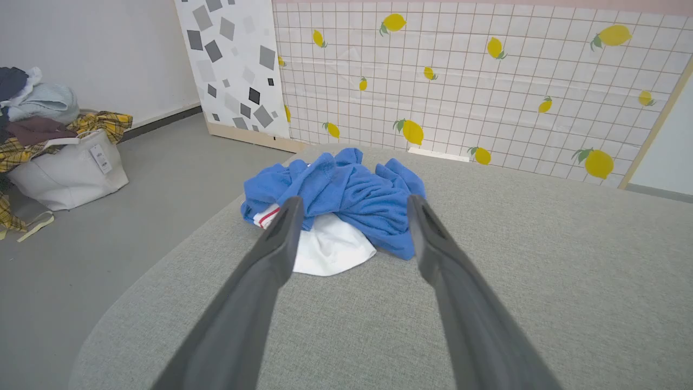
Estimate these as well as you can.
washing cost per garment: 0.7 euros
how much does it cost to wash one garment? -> 0.7 euros
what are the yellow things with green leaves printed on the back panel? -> they're lemons.
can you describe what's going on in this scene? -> a two-fingered gripper is pointed at a crumpled pile of fabric on a grey textured surface. behind it are panels decorated with fruit and scattered squares. off to the left, a bag stuffed with clothes sits on the floor.
Pick the farther one: point (457,317) or point (363,362). -> point (363,362)
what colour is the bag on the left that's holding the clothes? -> the bag is white.
